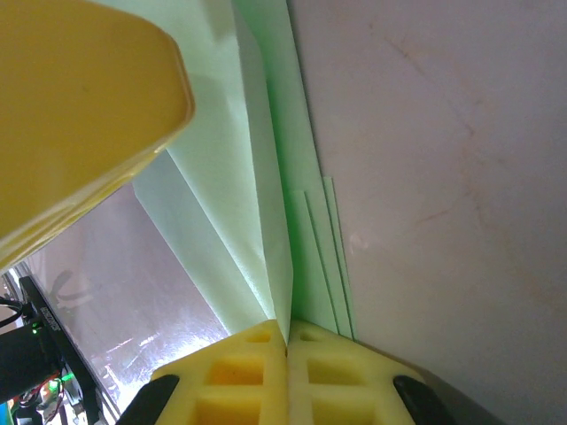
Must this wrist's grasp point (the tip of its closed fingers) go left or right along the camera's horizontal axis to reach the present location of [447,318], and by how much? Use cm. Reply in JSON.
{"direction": "right", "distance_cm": 2.9}

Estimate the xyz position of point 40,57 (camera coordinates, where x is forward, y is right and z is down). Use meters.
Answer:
(0.038, -0.027, -0.017)

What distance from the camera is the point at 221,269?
115 millimetres

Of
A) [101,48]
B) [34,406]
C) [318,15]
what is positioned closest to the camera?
[101,48]

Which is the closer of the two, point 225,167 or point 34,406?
point 225,167

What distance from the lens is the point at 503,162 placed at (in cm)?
5.1

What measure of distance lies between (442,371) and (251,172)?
6.2 cm

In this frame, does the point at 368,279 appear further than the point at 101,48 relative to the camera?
Yes

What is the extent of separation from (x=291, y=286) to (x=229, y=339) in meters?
0.019

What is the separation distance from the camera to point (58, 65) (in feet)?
0.129

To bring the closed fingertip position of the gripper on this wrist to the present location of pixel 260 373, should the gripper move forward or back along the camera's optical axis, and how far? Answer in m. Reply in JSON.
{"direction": "back", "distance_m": 0.022}

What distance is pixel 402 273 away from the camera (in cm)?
6.7

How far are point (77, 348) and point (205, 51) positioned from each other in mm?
319

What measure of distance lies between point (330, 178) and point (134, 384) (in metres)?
0.204

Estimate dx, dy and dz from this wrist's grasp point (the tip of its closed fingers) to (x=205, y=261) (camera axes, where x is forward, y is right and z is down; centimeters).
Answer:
(2.5, -2.7, -1.7)

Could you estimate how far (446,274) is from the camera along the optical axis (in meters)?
0.061

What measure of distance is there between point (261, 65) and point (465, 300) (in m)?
0.063

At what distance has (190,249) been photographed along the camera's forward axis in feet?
0.403

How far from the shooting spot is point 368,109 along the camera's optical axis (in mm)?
64

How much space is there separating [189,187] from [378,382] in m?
0.086

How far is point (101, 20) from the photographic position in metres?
0.042

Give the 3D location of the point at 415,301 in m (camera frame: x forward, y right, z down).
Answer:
(0.067, 0.026, 0.017)

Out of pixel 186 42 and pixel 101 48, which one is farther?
pixel 186 42

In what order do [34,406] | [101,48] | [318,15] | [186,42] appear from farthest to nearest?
[34,406], [186,42], [318,15], [101,48]

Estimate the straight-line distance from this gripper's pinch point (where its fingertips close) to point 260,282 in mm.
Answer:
17

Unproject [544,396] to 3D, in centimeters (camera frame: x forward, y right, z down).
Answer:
(5.5, 4.2, 2.9)

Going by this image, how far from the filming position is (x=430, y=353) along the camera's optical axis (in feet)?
0.220
